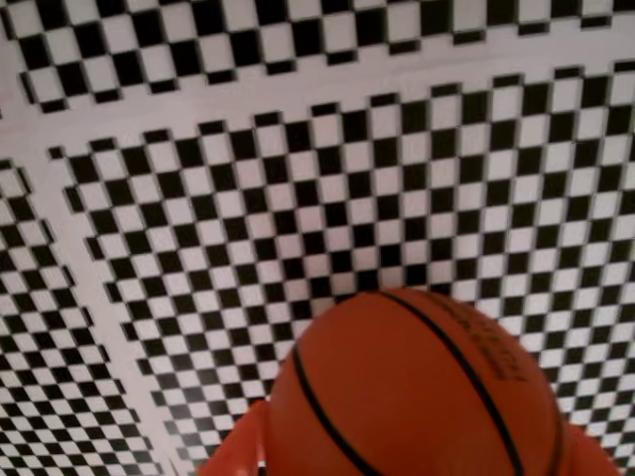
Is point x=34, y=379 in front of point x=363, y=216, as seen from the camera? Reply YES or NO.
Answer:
NO
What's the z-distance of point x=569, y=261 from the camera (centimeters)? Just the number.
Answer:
8.7
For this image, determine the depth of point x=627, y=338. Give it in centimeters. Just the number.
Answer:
9.6
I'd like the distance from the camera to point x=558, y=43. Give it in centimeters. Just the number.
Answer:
6.9
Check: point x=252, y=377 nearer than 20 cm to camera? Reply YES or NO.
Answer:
YES
